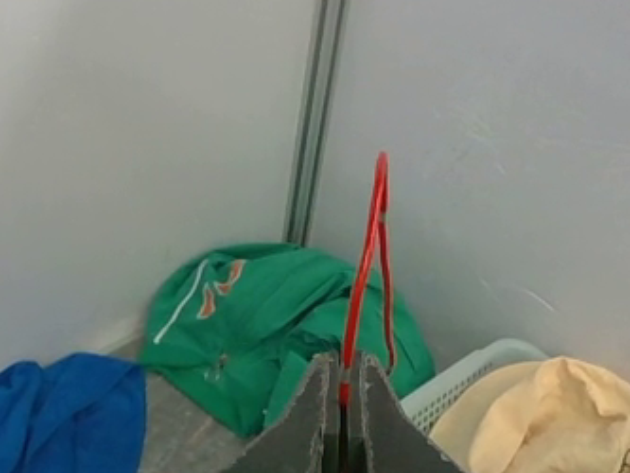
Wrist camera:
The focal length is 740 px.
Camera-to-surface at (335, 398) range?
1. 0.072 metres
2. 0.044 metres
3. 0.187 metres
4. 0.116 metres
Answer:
4
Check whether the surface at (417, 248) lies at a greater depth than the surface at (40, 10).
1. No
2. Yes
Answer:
2
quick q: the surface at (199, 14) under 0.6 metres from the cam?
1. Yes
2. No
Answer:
2
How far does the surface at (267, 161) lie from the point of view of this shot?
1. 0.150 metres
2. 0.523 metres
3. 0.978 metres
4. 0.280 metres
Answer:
3
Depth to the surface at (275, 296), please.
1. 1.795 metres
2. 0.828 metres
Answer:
2
